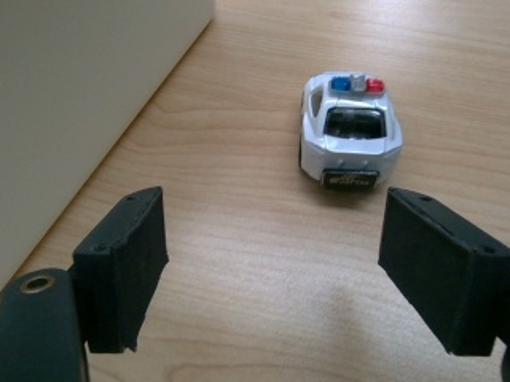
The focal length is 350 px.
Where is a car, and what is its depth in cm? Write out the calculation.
Location: (349, 131)
Edge pixels: (348, 190), (354, 72)
Size in the image = sqrt((354 - 348)^2 + (190 - 72)^2) = 118 px
Real size: about 4.7 cm
Depth = focal length * real size / size in the image = 350 * 4.7 / 118 = 13.9 cm
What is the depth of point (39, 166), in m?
0.131
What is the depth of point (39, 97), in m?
0.121
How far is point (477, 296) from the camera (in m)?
0.067
